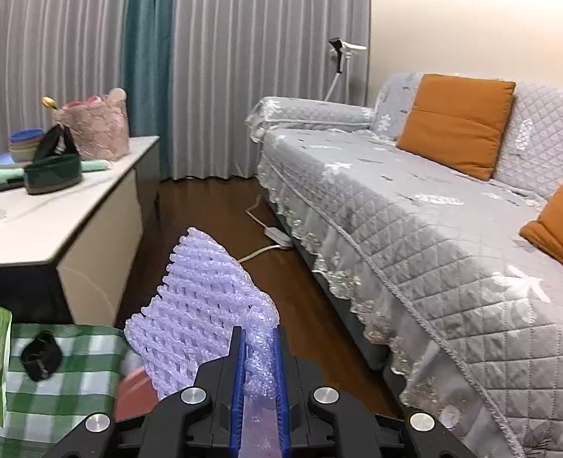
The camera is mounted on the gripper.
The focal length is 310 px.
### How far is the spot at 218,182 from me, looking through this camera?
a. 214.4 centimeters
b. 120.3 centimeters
a

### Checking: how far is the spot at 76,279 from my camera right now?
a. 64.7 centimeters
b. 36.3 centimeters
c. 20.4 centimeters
b

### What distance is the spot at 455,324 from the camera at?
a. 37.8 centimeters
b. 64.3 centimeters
a

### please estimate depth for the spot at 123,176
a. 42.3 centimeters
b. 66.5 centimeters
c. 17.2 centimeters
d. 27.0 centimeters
b

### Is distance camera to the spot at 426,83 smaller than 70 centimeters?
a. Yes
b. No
b

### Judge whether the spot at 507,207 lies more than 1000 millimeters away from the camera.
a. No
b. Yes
a

